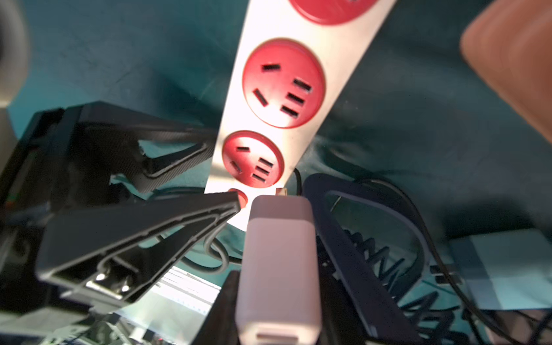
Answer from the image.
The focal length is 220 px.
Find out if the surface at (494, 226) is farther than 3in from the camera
yes
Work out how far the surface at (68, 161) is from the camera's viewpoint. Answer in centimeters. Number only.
10.6
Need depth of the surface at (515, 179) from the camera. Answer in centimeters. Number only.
12.2
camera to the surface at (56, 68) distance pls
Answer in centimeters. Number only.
15.7
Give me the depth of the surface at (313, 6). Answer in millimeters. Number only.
73
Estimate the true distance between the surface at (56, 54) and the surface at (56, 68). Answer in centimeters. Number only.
1.3
